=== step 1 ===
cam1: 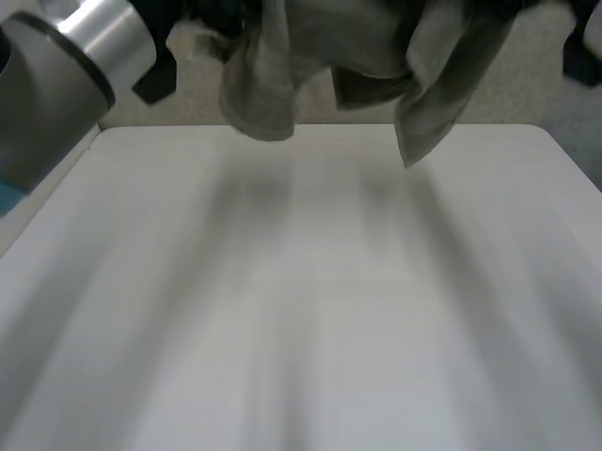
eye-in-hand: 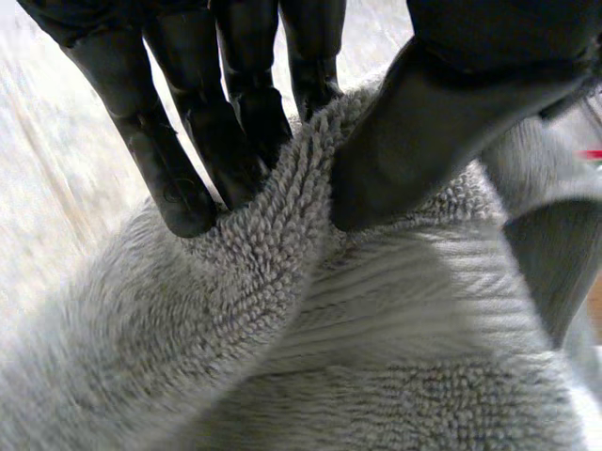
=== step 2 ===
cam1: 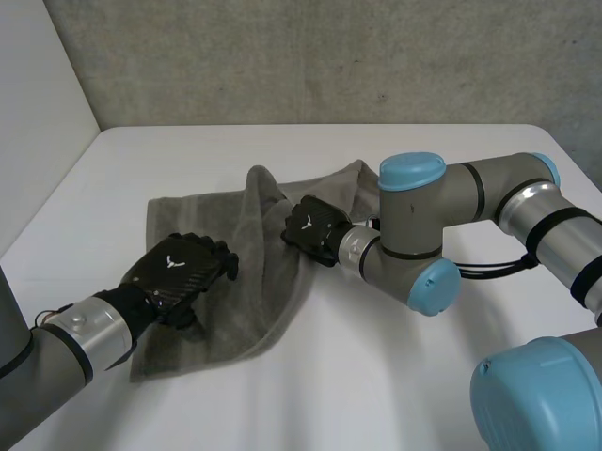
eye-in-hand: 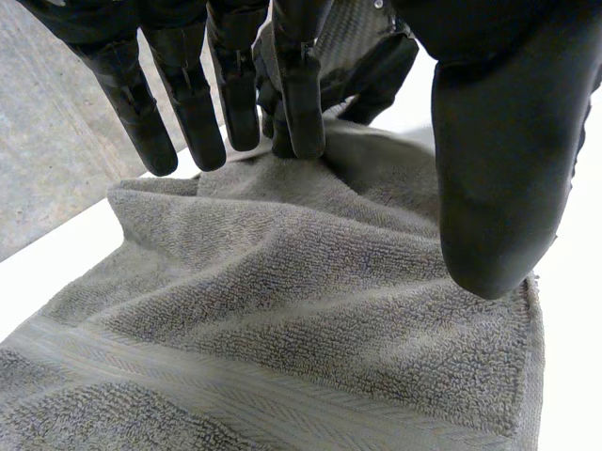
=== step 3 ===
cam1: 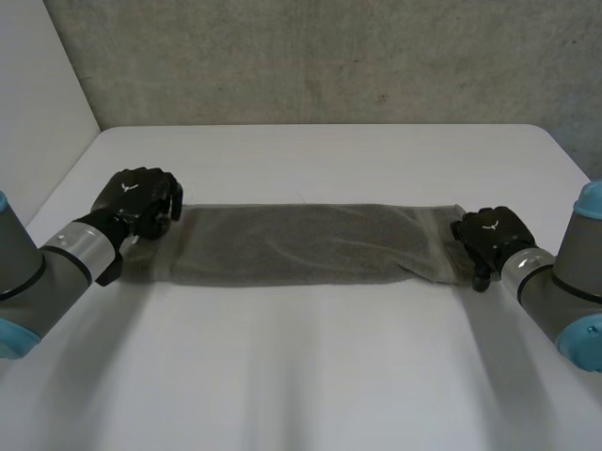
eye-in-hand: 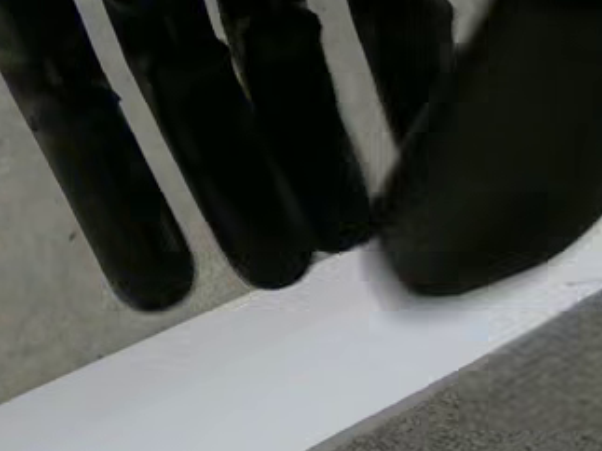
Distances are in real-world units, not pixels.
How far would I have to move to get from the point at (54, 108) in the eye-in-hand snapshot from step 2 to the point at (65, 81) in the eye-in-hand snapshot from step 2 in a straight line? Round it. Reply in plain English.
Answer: Close to 0.05 m.
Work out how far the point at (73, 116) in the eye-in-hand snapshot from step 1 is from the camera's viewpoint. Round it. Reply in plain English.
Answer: It's 0.64 m away.
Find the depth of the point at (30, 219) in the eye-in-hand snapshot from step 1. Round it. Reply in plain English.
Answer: Depth: 0.55 m.
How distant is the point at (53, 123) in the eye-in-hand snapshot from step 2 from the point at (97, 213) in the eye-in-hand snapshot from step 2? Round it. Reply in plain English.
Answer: Just about 0.16 m.
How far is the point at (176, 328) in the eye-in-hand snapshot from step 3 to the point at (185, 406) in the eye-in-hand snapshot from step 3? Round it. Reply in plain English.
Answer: Just about 0.14 m.
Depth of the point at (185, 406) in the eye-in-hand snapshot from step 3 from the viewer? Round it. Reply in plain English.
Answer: Approximately 0.48 m.
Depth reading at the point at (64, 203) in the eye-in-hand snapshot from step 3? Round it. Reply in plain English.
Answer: Depth: 0.60 m.
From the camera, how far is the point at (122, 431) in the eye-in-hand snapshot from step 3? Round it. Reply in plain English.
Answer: Approximately 0.47 m.
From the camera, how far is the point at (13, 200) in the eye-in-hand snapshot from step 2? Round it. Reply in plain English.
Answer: It's roughly 0.58 m from the lens.
